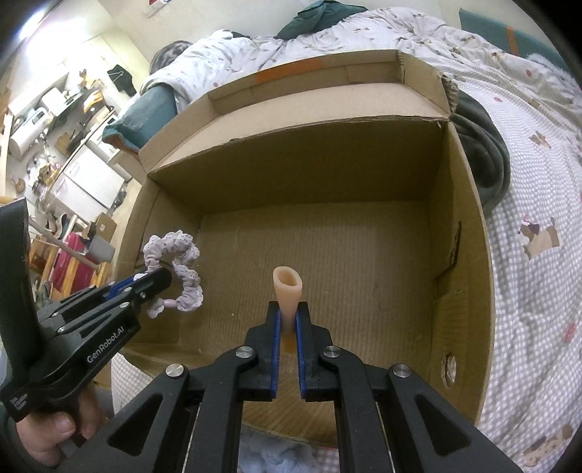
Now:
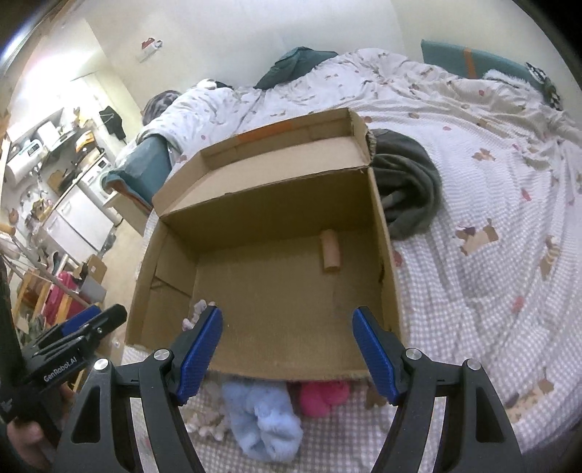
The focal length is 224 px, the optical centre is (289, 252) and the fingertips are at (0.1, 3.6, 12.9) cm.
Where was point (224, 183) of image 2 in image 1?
[234, 128]
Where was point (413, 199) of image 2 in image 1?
[479, 175]
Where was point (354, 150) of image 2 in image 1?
[417, 97]
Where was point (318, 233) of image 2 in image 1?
[356, 199]
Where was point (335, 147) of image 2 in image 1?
[389, 91]
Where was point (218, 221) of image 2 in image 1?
[223, 177]
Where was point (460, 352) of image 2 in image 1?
[508, 381]
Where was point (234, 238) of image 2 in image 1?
[245, 198]
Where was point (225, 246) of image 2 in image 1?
[233, 207]
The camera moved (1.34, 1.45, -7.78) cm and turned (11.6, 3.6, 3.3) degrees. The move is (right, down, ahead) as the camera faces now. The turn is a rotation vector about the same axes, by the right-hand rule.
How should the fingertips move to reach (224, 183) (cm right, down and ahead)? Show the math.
In image 1: (234, 128)
Lens distortion: too large to triangulate
Depth ≈ 28.7 cm
Right of the camera ≈ -8.8 cm
Down from the camera ≈ -9.4 cm
Offset = (right, down, depth) − fingertips = (-8.8, -9.4, 28.7) − (0.1, 3.6, 12.9) = (-8.9, -13.0, 15.8) cm
Between the fingers? no
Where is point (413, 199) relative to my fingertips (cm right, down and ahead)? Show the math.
In image 1: (479, 175)
Lens distortion: too large to triangulate
Depth ≈ 26.1 cm
Right of the camera ≈ 16.6 cm
Down from the camera ≈ -7.0 cm
Offset = (right, down, depth) − fingertips = (16.6, -7.0, 26.1) − (0.1, 3.6, 12.9) = (16.5, -10.6, 13.2) cm
Between the fingers? no
